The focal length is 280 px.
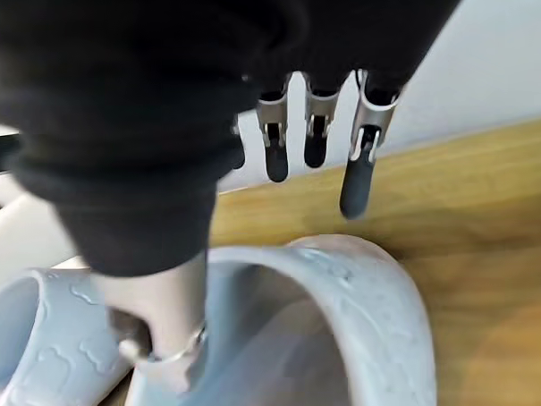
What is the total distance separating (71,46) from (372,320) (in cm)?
10.3

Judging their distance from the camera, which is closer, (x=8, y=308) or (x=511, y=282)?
(x=511, y=282)

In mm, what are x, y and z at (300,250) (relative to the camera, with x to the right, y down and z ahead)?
(13, 20, 116)

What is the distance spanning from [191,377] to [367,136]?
114 millimetres

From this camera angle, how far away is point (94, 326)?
6.65 inches

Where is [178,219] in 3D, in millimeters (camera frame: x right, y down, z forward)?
(-19, 3, 56)

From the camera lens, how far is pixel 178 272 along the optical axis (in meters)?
0.063

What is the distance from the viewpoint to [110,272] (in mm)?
59

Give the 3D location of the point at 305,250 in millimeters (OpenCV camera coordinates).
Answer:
(15, 20, 117)

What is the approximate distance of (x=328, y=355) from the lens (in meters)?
0.148

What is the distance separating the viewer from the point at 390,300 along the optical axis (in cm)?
11.5

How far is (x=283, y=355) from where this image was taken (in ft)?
0.503

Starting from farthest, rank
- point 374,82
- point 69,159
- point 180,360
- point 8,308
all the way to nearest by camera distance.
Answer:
point 8,308, point 374,82, point 180,360, point 69,159

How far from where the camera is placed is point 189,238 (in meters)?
0.060

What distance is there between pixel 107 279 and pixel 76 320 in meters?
0.142

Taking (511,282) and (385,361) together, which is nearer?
(385,361)

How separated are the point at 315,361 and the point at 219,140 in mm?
138

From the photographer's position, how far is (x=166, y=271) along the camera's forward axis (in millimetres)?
61

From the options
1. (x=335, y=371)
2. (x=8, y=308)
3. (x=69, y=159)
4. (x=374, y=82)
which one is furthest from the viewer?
(x=8, y=308)

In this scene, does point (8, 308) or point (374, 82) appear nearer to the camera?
point (374, 82)

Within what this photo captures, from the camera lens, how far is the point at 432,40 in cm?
6.8

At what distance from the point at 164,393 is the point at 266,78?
137mm

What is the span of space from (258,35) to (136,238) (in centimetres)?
4.4
